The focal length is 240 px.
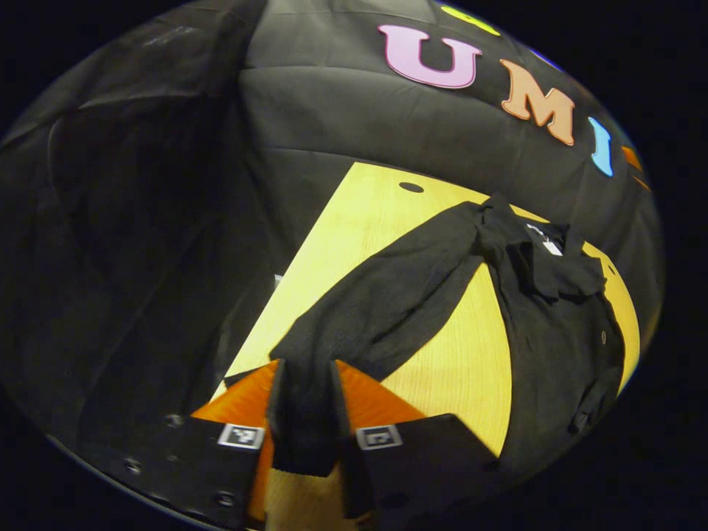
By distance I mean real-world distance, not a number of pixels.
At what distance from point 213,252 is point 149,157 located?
344 millimetres

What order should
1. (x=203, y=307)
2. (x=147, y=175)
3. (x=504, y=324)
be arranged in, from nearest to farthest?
(x=504, y=324), (x=147, y=175), (x=203, y=307)

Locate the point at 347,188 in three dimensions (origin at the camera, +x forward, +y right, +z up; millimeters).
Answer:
(377, -7, 148)

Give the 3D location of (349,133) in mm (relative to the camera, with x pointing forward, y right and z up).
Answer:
(557, 5, 418)

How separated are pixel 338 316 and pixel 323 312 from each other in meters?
0.011

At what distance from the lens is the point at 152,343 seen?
31.2 centimetres

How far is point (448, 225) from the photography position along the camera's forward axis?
30.0 cm

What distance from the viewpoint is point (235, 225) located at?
2.050ft

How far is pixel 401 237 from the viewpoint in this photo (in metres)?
0.257

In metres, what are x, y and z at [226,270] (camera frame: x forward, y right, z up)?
(0.599, -0.366, -0.015)

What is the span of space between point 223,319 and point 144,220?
418 millimetres

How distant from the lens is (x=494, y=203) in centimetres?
37.4

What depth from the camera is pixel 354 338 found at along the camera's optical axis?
0.154 meters

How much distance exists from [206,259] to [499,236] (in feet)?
2.045

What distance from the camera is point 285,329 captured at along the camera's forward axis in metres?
0.153

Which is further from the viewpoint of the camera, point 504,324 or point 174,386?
point 174,386

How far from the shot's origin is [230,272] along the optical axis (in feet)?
2.046

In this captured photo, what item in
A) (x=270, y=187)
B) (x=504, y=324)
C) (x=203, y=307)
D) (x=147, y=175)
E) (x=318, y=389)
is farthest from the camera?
(x=270, y=187)

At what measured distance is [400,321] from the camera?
17.7 centimetres

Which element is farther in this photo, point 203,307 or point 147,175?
point 203,307

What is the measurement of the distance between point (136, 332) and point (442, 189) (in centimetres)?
71.9

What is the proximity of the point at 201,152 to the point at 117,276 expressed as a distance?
36.8cm

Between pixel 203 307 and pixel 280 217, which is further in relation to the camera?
pixel 280 217
